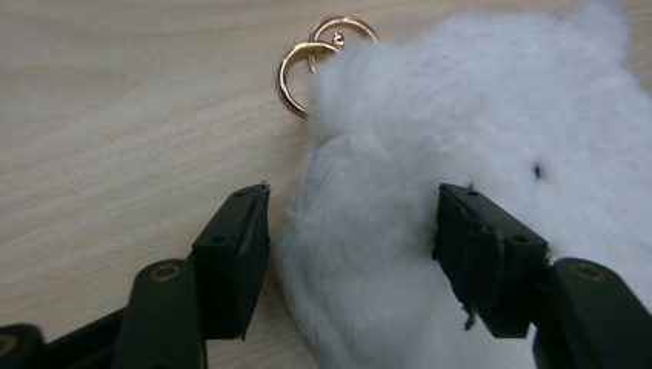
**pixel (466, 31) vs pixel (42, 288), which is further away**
pixel (466, 31)

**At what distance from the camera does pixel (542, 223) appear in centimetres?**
12

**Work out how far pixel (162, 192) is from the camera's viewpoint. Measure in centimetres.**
11

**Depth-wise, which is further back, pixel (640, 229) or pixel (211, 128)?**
pixel (640, 229)

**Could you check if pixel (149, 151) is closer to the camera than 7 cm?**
Nope

